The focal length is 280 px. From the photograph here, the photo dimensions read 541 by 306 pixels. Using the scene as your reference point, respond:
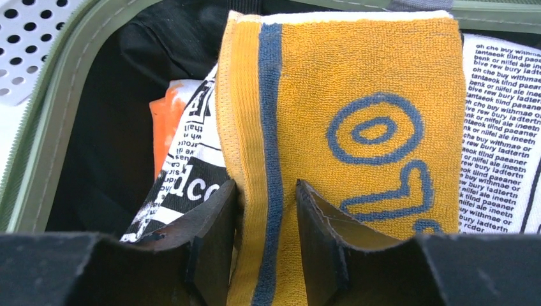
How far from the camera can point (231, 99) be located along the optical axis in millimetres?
131

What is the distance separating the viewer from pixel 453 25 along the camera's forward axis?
0.446ft

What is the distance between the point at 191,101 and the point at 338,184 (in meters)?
0.098

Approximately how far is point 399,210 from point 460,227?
0.042m

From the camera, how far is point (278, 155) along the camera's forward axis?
0.135 m

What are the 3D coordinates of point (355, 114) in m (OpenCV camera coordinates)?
(0.043, -0.020, 0.136)

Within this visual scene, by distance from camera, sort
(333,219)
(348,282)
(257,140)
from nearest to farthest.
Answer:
1. (348,282)
2. (333,219)
3. (257,140)

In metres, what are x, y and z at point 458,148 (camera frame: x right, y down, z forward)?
(0.094, -0.003, 0.136)

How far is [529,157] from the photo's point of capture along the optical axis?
0.140m

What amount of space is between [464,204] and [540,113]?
5.9 cm

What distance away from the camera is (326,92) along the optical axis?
0.135 meters

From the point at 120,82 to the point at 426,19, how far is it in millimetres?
182

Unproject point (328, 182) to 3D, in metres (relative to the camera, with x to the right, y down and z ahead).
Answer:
(0.030, 0.014, 0.138)

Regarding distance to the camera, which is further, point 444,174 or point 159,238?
point 444,174

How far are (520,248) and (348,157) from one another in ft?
0.345

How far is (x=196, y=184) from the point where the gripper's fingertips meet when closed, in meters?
0.042

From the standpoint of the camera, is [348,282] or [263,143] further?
[263,143]

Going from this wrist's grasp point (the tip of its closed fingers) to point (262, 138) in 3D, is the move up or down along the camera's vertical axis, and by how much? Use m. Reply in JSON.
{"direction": "up", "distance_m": 0.024}

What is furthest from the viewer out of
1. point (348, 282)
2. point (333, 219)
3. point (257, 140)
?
point (257, 140)

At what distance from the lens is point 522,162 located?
14.1cm

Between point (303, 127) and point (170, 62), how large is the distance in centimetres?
11.6

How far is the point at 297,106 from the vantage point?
0.134 meters

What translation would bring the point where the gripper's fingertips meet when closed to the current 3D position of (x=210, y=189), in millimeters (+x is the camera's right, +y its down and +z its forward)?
(-31, 3, 6)

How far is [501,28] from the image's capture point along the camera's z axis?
0.509 feet

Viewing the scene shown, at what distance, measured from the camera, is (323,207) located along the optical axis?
3.99 inches

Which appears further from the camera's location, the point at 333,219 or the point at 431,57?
the point at 431,57

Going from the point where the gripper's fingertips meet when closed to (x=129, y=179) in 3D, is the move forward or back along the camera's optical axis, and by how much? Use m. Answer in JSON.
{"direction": "forward", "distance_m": 0.039}
